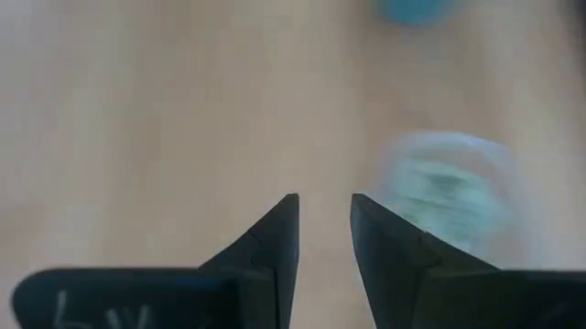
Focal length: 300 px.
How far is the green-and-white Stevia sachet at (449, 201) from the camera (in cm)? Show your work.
Physical size ≈ 8.8 cm
Endpoints: (394, 174), (495, 224)
Apparent size = √((495 - 394)² + (224 - 174)²) = 113 px
Depth = focal length × physical size / apparent size = 300 × 8.8 / 113 = 23.4 cm
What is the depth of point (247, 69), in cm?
25.3
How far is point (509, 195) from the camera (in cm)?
24.7
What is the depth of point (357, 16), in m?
0.278
